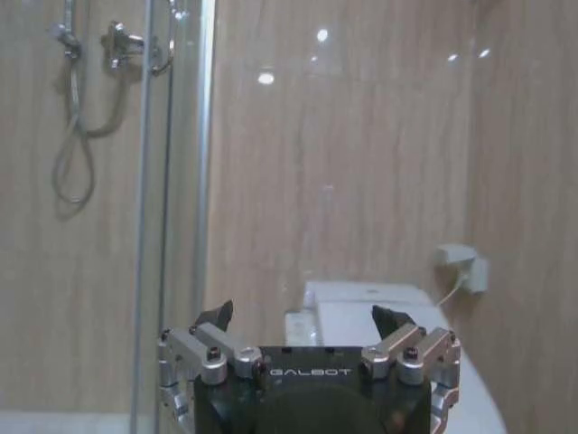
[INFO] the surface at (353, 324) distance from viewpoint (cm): 77.1
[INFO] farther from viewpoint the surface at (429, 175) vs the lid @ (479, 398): surface at (429, 175)
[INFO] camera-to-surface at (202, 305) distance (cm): 103.1
